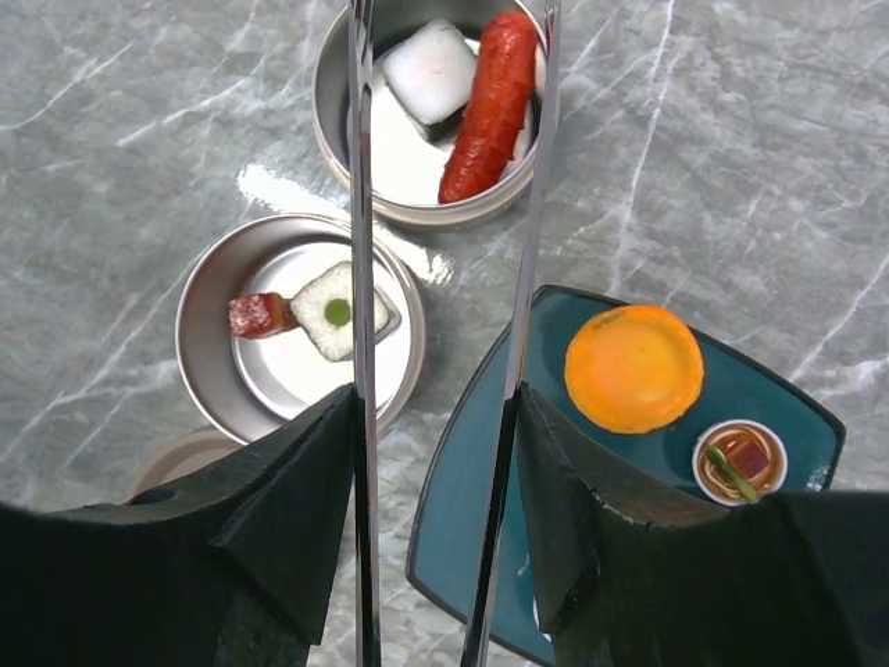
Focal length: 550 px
which way does the orange ball need to move to get to the sausage? left or right?
a: left
b: right
a

With the gripper fingers opening to 4 cm, is the orange ball too wide to fit between them?
a: No
b: Yes
b

